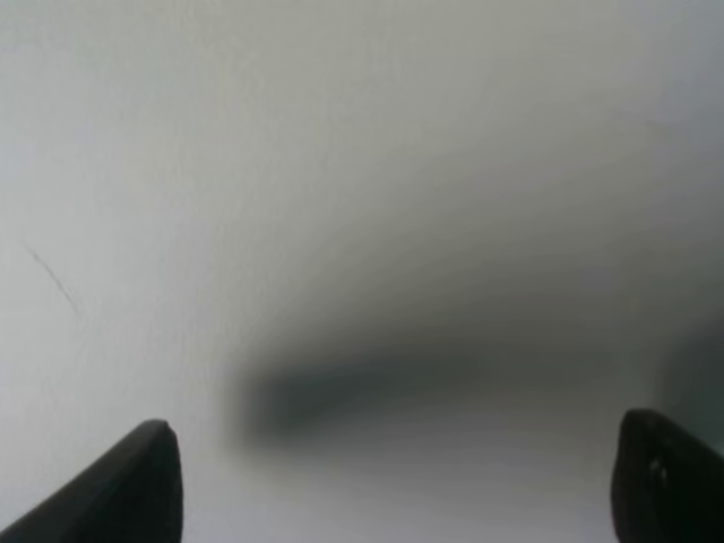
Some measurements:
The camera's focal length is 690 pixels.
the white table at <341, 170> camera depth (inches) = 5.1
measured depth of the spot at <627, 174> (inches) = 4.9
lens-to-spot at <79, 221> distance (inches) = 5.3
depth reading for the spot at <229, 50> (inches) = 5.0
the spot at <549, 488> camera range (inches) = 5.5
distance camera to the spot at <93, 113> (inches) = 5.2
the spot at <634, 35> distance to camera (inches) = 4.7
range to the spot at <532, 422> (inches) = 5.3
